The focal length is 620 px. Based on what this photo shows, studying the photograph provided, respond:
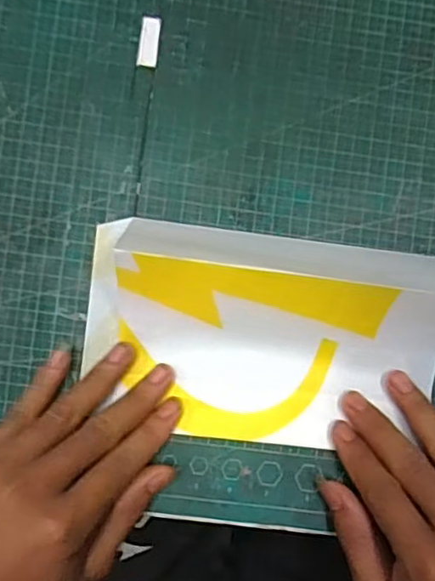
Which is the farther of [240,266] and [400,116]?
[400,116]

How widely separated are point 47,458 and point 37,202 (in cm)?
14.1

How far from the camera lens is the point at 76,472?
30.1 cm

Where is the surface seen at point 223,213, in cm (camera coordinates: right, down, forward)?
(0.3, -4.2, 35.7)

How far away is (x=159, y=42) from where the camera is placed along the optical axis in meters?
0.372

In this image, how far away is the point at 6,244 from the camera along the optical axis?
13.97 inches

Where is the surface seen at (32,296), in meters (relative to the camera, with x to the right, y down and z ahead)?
(-0.101, 0.004, 0.351)

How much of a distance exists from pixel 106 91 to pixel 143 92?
0.020 m

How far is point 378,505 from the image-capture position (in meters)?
0.304

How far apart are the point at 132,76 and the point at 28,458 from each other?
0.215m

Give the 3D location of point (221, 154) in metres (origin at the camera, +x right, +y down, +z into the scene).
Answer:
(0.003, -0.075, 0.362)

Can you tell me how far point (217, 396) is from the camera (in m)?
0.344

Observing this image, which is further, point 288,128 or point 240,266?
point 288,128

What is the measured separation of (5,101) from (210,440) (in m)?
0.217

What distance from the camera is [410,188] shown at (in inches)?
14.20

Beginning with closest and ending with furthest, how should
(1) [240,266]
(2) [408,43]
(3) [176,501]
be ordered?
(1) [240,266]
(3) [176,501]
(2) [408,43]

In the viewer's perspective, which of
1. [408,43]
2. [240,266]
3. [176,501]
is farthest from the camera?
[408,43]

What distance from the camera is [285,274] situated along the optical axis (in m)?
0.304

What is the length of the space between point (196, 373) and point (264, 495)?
0.078 meters

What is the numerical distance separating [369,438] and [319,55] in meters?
0.218

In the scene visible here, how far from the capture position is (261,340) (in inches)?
13.61

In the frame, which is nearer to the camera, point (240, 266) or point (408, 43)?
point (240, 266)

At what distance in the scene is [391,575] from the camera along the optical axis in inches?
12.01
